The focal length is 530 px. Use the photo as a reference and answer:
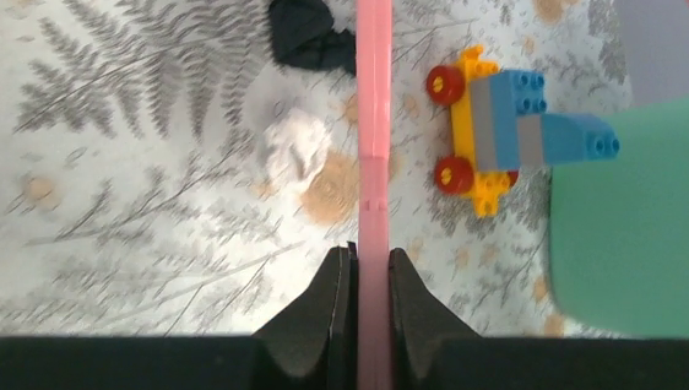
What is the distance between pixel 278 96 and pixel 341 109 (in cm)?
4.3

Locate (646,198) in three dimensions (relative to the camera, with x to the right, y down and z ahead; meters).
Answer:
(0.217, 0.002, 0.363)

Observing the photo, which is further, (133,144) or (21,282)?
(133,144)

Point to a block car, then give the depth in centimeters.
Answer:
[495, 128], 34.1 centimeters

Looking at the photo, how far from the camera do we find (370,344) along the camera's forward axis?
10.7 centimetres

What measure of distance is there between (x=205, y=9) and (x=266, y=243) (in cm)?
13.5

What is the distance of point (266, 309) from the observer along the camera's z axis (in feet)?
1.003

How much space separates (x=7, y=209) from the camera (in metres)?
0.245

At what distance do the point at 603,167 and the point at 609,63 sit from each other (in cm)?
16.2

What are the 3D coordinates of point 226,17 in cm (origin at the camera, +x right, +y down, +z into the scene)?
(-6.6, -10.0, 30.1)

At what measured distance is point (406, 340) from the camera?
3.15 inches

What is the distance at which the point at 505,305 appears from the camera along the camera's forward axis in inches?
16.01

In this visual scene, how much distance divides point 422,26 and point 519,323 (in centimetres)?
24.2

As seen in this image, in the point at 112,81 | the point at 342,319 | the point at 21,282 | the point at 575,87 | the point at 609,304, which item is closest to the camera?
the point at 342,319

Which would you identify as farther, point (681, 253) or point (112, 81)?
point (681, 253)

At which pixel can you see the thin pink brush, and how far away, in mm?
(374,71), 149 mm

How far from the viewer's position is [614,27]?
508 millimetres

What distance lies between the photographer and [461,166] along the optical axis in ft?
1.178

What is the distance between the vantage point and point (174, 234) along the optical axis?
28.2 centimetres

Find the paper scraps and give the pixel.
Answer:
(297, 147)
